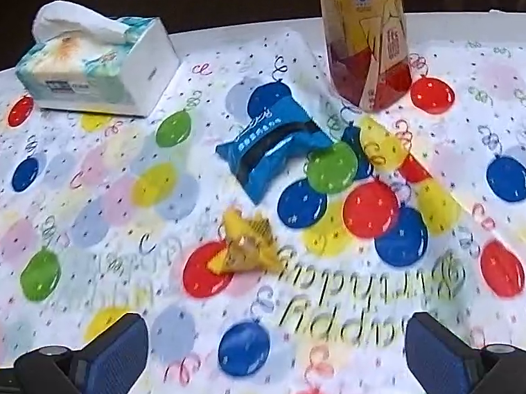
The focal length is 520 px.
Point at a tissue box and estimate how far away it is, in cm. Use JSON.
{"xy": [96, 70], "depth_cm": 46.5}
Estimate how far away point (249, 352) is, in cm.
36.0
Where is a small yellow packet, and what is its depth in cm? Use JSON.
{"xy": [249, 250], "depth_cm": 37.2}
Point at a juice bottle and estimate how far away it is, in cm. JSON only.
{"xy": [363, 7], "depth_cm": 36.2}
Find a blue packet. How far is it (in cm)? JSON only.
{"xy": [273, 146], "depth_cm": 41.8}
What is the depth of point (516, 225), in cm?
36.4
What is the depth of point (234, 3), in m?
1.772
